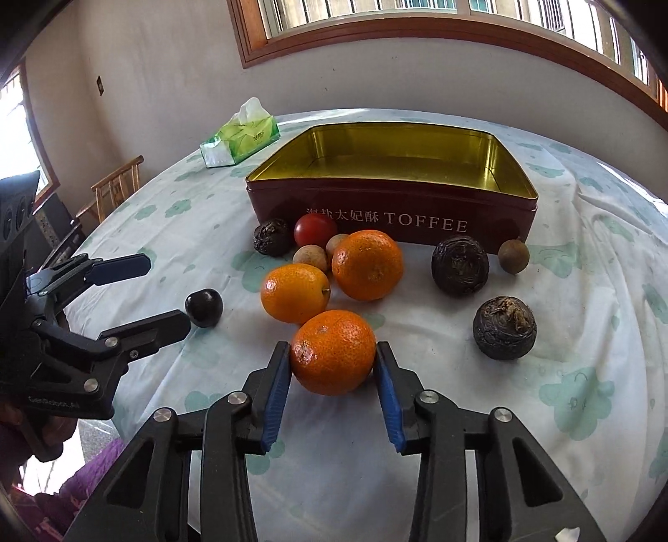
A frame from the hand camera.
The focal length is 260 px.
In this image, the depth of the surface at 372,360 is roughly 10.7 cm.
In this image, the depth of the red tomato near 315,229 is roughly 17.7 cm.
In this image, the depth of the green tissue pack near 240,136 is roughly 36.9 cm.
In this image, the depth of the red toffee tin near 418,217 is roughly 17.0 cm.
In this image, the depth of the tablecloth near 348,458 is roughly 9.7 cm.
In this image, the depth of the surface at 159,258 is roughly 23.4 cm.
